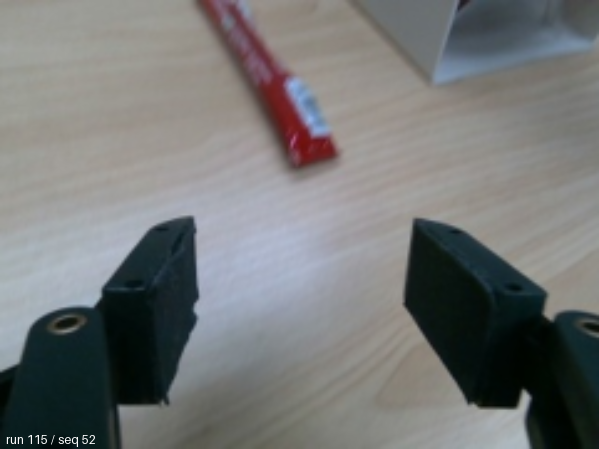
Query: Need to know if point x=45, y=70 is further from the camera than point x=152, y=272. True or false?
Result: true
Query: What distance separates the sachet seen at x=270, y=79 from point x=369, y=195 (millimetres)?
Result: 75 mm
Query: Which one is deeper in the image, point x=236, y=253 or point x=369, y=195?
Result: point x=369, y=195
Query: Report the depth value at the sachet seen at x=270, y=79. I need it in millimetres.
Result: 198 mm
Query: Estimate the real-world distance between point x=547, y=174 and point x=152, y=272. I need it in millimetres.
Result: 206 mm
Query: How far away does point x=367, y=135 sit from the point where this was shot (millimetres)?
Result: 205 mm
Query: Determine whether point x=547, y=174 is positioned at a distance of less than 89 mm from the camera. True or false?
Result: false
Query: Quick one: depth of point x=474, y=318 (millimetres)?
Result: 78 mm
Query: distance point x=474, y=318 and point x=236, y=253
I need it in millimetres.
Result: 97 mm
